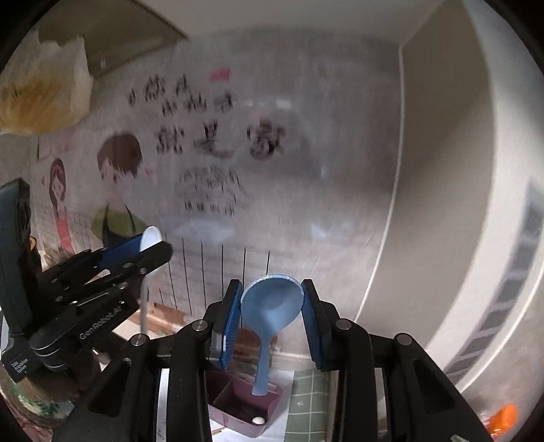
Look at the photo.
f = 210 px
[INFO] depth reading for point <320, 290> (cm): 35
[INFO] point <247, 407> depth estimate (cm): 31
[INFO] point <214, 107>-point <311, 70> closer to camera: point <311, 70>
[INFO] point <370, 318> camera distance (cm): 30
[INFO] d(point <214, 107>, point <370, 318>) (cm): 42
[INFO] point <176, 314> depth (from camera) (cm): 44
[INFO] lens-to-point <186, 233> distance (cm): 36
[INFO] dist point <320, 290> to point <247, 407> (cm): 29
